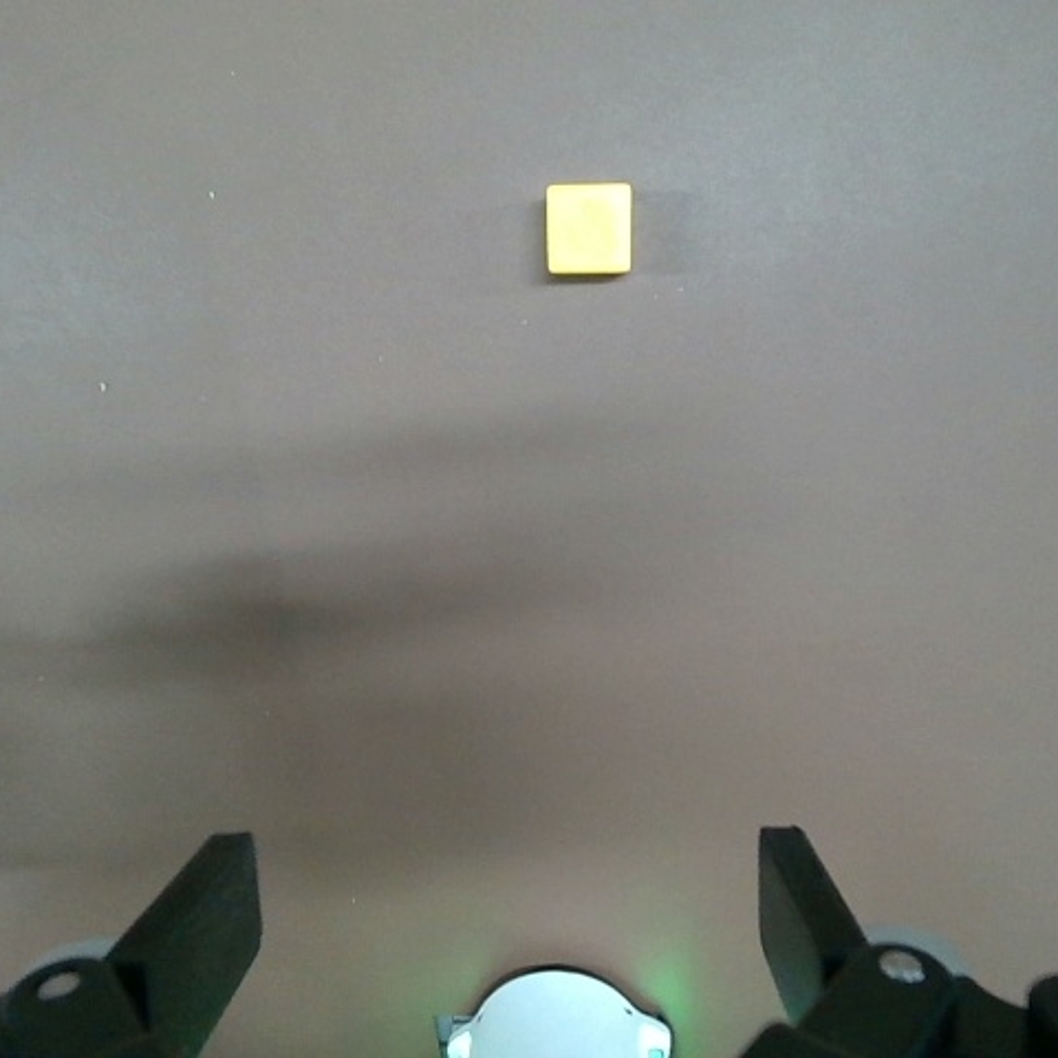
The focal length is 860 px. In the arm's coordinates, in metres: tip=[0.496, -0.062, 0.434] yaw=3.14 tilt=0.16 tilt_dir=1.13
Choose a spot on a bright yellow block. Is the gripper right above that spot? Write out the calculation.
Bright yellow block: at (587, 214)
Where the gripper would land: (587, 451)
Offset right in the image ≈ 0.003 m
Offset up in the image ≈ 0.150 m
Image right, in the arm's axes = (cos(yaw), sin(yaw)) = (cos(3.14), sin(3.14)) = (-1.000, 0.002)
Image up, in the arm's axes = (-sin(yaw), cos(yaw)) = (-0.002, -1.000)
Move = offset right × image right + offset up × image up = 0.003 × (-1.000, 0.002) + 0.150 × (-0.002, -1.000) = (-0.003, -0.150) m
Target = tip + move = (0.496, -0.062) + (-0.003, -0.150) = (0.493, -0.212) m
Distance to move = √((-0.003)² + (-0.150)²) = 0.150 m
Lined up (within 0.02 m)? 0.150 ≥ 0.02, so no
